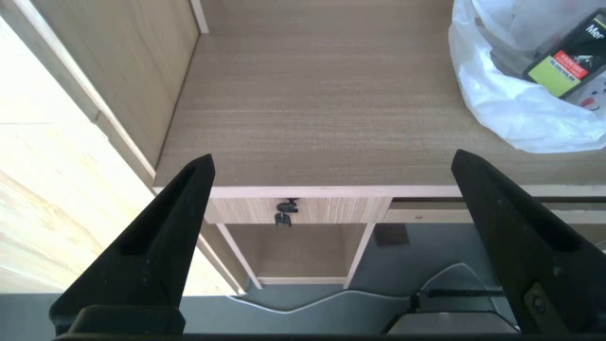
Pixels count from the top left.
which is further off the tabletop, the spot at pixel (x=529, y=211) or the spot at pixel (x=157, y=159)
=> The spot at pixel (x=529, y=211)
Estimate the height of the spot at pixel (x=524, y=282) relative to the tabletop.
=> Approx. 24.1 cm
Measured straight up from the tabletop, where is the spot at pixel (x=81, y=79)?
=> Approx. 14.6 cm
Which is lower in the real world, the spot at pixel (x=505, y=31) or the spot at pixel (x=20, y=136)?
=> The spot at pixel (x=505, y=31)
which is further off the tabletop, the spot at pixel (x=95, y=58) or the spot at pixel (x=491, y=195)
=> The spot at pixel (x=491, y=195)
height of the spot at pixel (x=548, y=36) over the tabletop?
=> Approx. 3.4 cm
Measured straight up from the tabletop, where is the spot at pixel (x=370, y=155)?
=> Approx. 0.0 cm
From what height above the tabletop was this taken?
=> Approx. 33.1 cm
